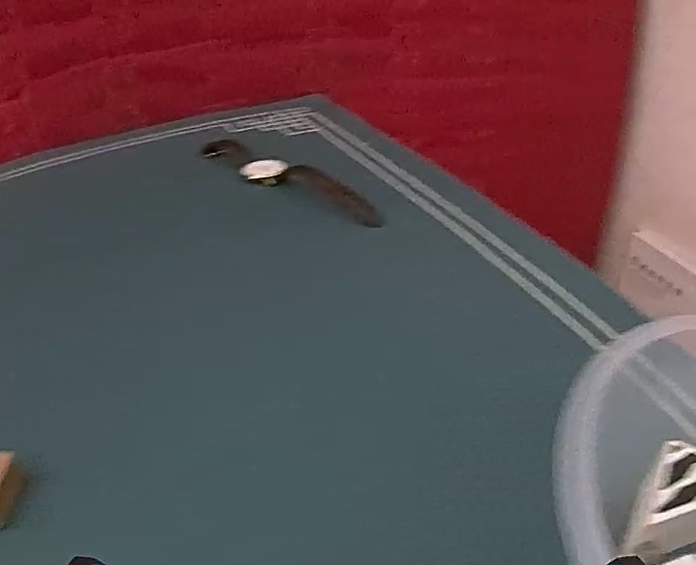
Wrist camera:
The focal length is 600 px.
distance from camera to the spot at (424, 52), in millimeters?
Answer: Its depth is about 629 mm.
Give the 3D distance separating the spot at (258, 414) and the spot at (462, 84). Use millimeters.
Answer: Estimated: 549 mm.
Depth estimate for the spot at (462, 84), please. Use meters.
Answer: Somewhere near 0.672 m.
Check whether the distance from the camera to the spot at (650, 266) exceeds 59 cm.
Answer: yes
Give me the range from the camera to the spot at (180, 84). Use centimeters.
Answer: The spot at (180, 84) sits about 53.7 cm away.
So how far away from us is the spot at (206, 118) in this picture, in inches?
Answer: The depth is 21.7 in.
